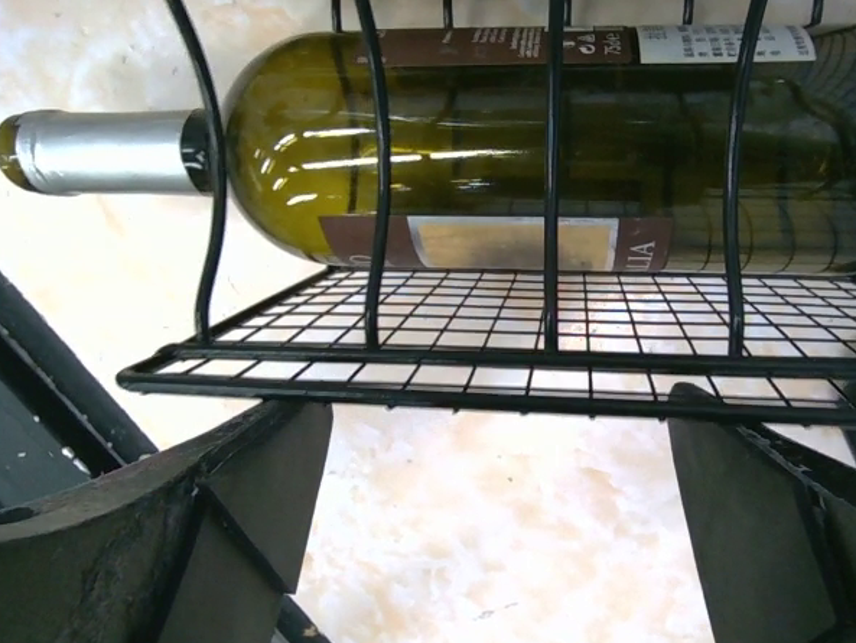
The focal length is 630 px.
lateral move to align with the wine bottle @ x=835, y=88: 90 mm right
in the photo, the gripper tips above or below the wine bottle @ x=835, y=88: below
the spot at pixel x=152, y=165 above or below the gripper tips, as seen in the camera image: above
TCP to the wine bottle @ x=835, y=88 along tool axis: 69 mm
